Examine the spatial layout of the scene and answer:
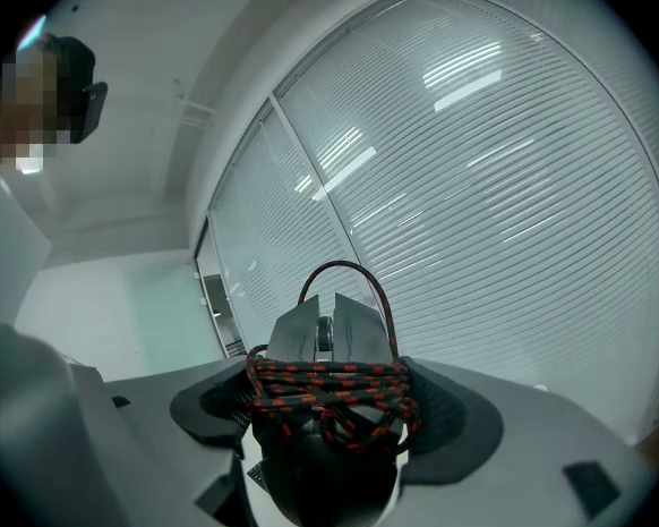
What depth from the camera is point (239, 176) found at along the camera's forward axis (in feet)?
3.541

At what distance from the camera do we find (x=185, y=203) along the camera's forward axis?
6.352ft

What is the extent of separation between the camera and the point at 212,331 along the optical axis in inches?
69.00

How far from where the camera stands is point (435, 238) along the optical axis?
0.466 m

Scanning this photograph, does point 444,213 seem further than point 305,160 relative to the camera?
No

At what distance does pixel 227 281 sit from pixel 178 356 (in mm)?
1297

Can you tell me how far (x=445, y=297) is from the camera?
45.9cm

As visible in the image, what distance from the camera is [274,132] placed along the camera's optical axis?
2.745 feet

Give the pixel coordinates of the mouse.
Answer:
[328,322]

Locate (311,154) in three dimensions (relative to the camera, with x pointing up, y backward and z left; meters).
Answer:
(0.488, -0.694, 0.076)

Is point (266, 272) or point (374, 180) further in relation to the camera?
point (266, 272)

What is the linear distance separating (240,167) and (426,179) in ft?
3.936

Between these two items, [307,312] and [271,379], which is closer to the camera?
[271,379]

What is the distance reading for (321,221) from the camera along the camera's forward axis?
705 millimetres

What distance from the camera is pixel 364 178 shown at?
576mm

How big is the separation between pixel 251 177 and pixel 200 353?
201.2cm

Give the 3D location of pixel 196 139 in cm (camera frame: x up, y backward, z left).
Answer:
(157.1, -154.2, 165.0)

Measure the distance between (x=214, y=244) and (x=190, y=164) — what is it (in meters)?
1.498
